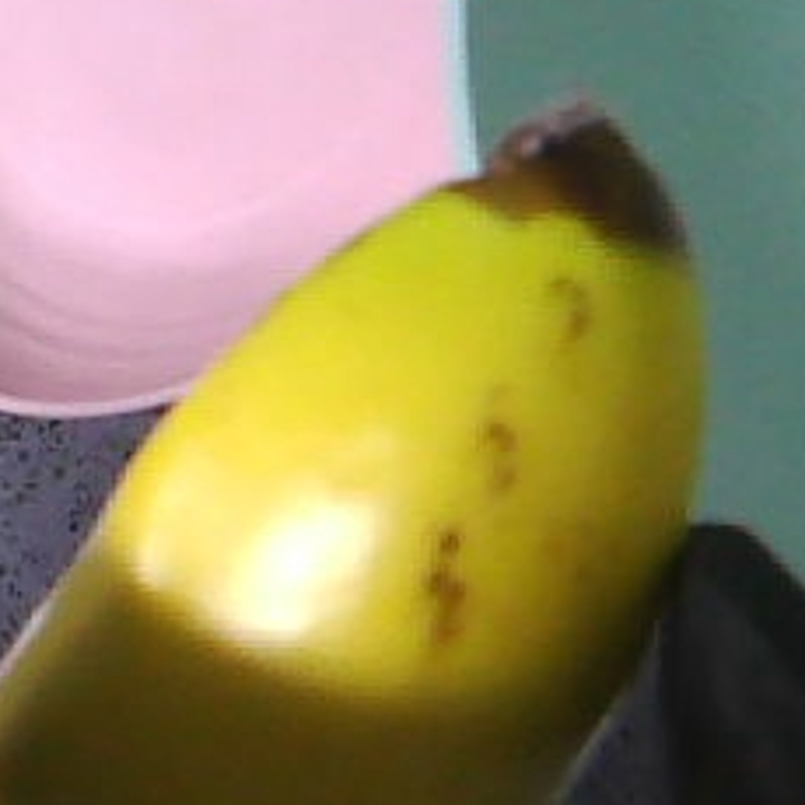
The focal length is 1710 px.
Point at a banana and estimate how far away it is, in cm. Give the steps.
Location: (264, 761)
Edges: (110, 501), (559, 793)
Apparent span = √((559 - 110)² + (793 - 501)²) = 536 px
Real span ≈ 3.5 cm
Distance from the camera = focal length × real span / apparent span = 1710 × 3.5 / 536 = 11.2 cm
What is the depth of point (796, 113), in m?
0.229
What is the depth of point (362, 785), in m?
0.103
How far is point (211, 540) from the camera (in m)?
0.105
